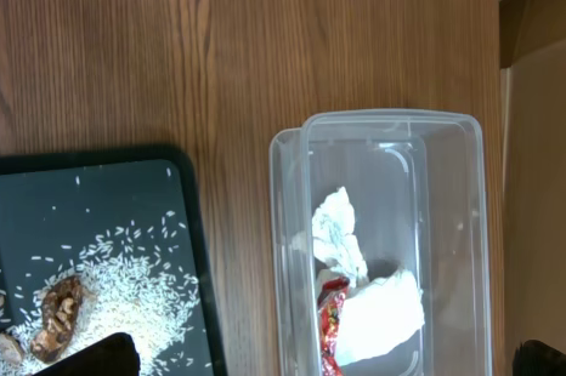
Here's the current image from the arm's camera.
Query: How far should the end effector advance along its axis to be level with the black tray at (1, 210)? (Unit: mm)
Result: The black tray at (1, 210): 214mm.
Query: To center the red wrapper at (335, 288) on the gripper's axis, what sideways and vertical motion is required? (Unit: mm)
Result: Shift 7mm right and 155mm down.
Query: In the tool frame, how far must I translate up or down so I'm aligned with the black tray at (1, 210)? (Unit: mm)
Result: Move 61mm down.
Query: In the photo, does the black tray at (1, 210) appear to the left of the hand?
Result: yes
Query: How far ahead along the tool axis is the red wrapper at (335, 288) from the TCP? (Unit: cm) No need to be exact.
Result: Looks like 24cm.
